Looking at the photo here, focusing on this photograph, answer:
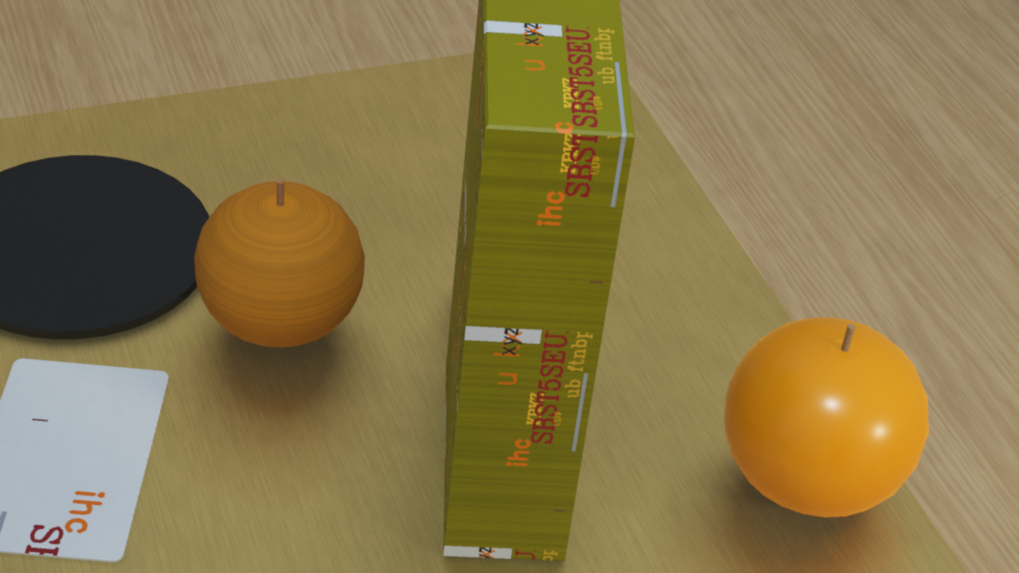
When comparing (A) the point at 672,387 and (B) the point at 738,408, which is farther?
(A) the point at 672,387

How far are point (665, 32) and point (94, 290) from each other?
1.35 metres

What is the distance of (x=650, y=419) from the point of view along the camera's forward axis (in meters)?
0.65

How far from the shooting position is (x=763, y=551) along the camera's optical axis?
607mm

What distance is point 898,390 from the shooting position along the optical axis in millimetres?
588

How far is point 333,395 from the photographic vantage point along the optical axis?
64.4cm

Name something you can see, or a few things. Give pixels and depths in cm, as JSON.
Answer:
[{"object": "coaster", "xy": [93, 246], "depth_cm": 68.5}, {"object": "card", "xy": [74, 456], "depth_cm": 61.1}]

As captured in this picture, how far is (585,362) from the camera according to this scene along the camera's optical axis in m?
0.54

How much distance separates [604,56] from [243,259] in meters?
0.17

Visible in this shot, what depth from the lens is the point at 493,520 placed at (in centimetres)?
58.2

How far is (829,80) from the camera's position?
75.25 inches

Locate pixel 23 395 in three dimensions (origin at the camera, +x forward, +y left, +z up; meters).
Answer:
(0.630, 0.166, -0.037)

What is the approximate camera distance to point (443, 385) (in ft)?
2.14

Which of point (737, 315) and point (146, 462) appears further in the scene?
point (737, 315)

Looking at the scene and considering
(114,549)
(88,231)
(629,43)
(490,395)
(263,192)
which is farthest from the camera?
(629,43)

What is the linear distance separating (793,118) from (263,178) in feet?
3.92

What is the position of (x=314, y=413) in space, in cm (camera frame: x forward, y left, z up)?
(63.6, 6.8, -4.4)

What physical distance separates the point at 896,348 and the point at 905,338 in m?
1.04
